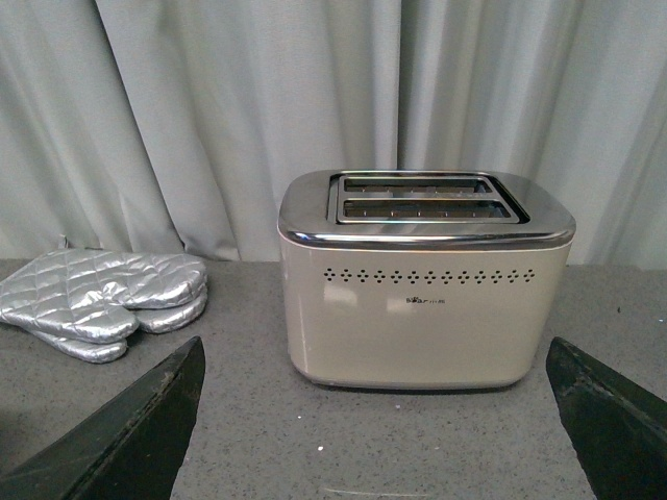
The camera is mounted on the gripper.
camera depth of pixel 625,23	47 centimeters.
pixel 245,458/pixel 115,456 closer to camera	Pixel 115,456.
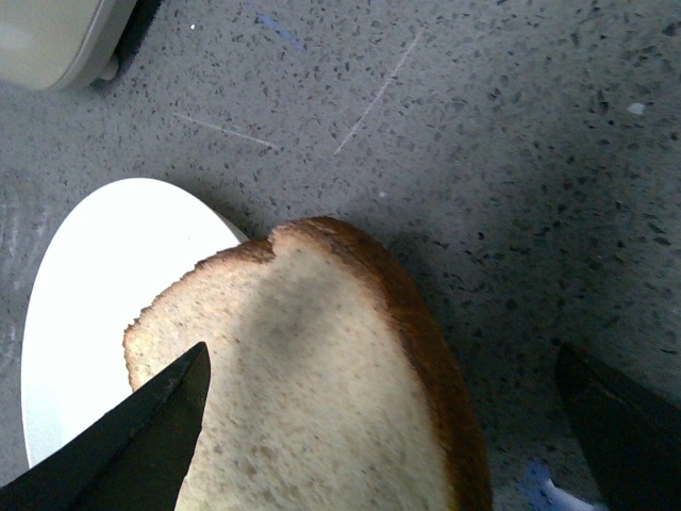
camera depth of pixel 515,130	11 centimeters.
pixel 540,328/pixel 82,152 closer to camera	Pixel 540,328.
